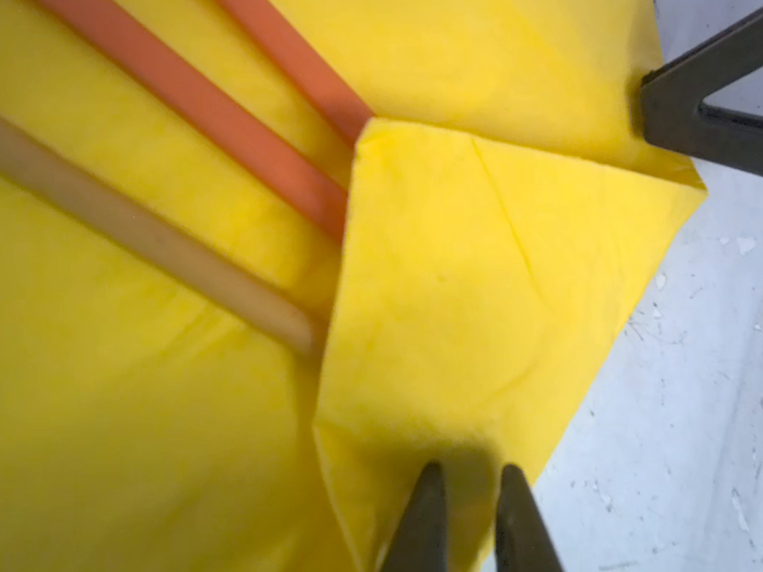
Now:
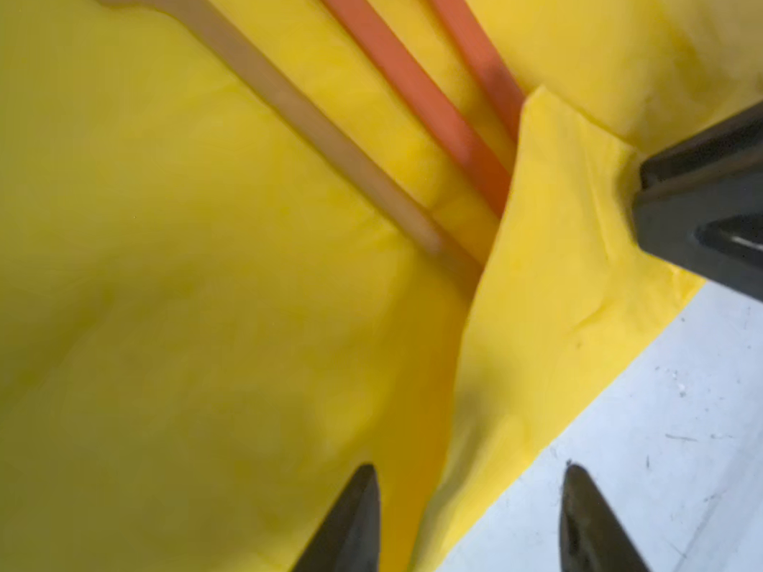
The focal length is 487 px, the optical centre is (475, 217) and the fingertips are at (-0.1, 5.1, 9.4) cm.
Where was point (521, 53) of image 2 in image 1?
[376, 81]
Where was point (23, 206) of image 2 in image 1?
out of view
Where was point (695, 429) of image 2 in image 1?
[633, 548]
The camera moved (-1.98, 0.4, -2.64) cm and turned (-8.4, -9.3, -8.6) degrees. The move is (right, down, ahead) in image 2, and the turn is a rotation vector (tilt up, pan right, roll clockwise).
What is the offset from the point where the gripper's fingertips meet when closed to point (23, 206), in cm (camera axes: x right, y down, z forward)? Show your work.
Match in image 1: out of view, so can't triangulate
Depth ~ 9.2 cm
Right of the camera = (x - centre x) * depth / focal length = (23 - 475) * 9.2 / 487 = -8.5 cm
Down from the camera = (y - centre y) * depth / focal length = (206 - 217) * 9.2 / 487 = -0.2 cm
Offset = (right, down, depth) - fingertips = (-8.5, -0.2, 9.2) - (-0.1, 5.1, 9.4) = (-8.4, -5.3, -0.2) cm
Would the fingertips close on that exact spot? no
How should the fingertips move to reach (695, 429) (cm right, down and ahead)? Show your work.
Match in image 1: (633, 548)
Lens distortion: small
With the camera's turn undone = (633, 548) rotated by (8.4, 9.3, 8.6) degrees = (661, 492)
Shift in y = 492 - 429 = 63 px
Pixels from centre = 492 - 217 = 275 px
Depth = (focal length * move down - pixels from centre * move ahead) / shift = (487 * 0.4 - 275 * (-2.64)) / 63 = (194.8 - (-726)) / 63 = 920.8 / 63 = 14.6 cm
Right of the camera ~ 6.6 cm
Down from the camera ~ 6.0 cm
Offset = (right, down, depth) - fingertips = (6.6, 6.0, 14.6) - (-0.1, 5.1, 9.4) = (6.7, 0.9, 5.2) cm
Would the fingertips close on that exact spot? no
